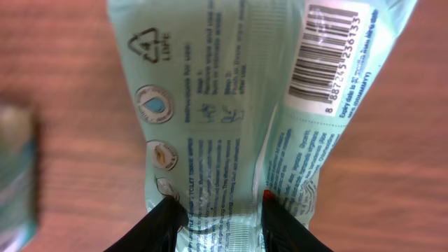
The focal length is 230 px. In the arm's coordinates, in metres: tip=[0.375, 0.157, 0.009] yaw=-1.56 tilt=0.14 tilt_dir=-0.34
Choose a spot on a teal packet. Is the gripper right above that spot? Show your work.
Teal packet: at (211, 129)
Spot straight below the gripper: (221, 208)
Gap right in the picture ≈ -0.004 m
Gap up in the picture ≈ 0.036 m
Picture right, in the arm's axes = (cos(yaw), sin(yaw)) = (cos(-1.56), sin(-1.56)) = (0.011, -1.000)
Picture up, in the arm's axes = (-sin(yaw), cos(yaw)) = (1.000, 0.011)
Move = gap right × picture right + gap up × picture up = -0.004 × (0.011, -1.000) + 0.036 × (1.000, 0.011) = (0.036, 0.004) m
Goal = tip + move = (0.375, 0.157) + (0.036, 0.004) = (0.411, 0.161) m
Length of the move = √(0.036² + 0.004²) = 0.036 m
Lined up (within 0.02 m)? 0.036 ≥ 0.02, so no
